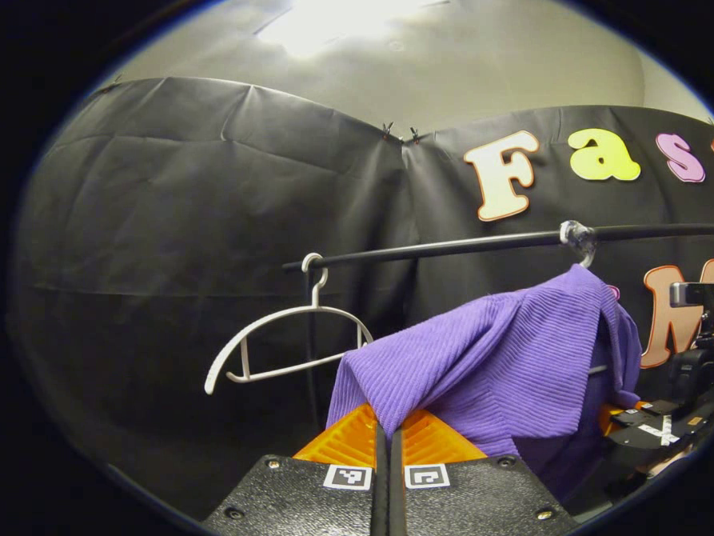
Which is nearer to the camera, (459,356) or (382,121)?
(459,356)

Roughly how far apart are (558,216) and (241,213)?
753 mm

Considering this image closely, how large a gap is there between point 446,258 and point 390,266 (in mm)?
172

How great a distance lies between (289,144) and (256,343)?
1.809 feet

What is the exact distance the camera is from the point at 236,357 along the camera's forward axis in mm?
431

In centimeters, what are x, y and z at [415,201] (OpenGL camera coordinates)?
(20.4, 27.5, -87.4)

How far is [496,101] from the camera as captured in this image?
703 mm

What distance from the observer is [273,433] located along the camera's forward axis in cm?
45.3

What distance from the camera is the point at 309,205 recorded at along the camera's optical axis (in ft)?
1.97

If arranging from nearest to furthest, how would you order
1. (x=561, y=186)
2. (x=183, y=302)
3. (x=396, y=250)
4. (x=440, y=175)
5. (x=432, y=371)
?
(x=432, y=371), (x=396, y=250), (x=183, y=302), (x=561, y=186), (x=440, y=175)

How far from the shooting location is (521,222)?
1.902 feet

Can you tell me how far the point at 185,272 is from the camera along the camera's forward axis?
38.7 centimetres

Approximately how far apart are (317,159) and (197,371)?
2.109ft

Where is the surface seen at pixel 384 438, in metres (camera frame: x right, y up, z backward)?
(0.009, -0.083, -0.087)

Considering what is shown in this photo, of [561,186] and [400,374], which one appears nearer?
[400,374]

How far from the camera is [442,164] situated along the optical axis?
2.715ft

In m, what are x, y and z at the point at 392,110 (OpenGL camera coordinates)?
(0.140, 0.853, -0.996)

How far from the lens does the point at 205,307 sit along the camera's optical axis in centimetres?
40.3

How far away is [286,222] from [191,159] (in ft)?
0.93

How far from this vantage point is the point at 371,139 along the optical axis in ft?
2.72

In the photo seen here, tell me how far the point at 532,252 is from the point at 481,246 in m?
0.43

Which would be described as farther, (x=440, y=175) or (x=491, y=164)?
(x=440, y=175)

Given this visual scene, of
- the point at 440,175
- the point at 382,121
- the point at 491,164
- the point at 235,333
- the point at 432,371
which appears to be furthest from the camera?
the point at 382,121
